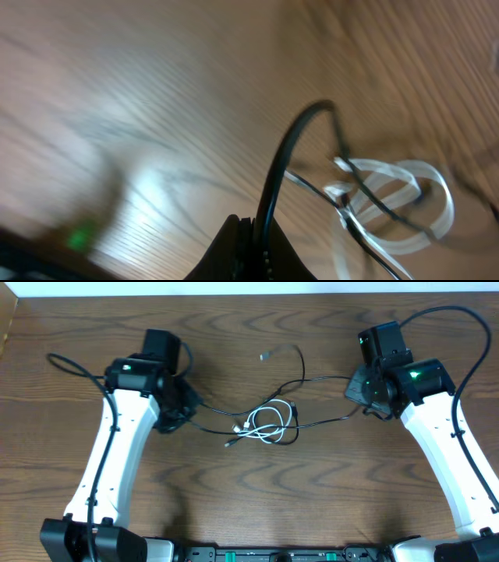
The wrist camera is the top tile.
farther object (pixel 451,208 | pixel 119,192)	Pixel 451,208.
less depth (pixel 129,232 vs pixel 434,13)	Pixel 434,13.
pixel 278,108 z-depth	0.260 metres.
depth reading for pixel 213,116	0.254 metres.
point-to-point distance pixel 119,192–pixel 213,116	0.134 metres.
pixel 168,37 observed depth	0.223 metres.
